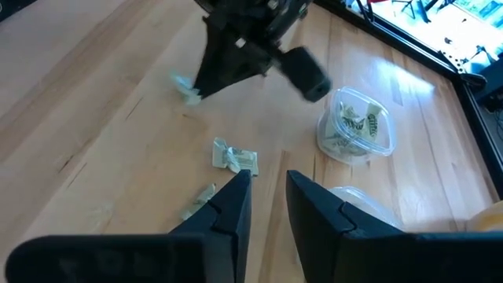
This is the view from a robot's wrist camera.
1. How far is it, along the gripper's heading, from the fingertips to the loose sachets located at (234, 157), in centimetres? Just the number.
14.9
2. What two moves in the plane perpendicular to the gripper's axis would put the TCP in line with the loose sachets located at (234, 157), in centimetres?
left 2.7, down 5.5
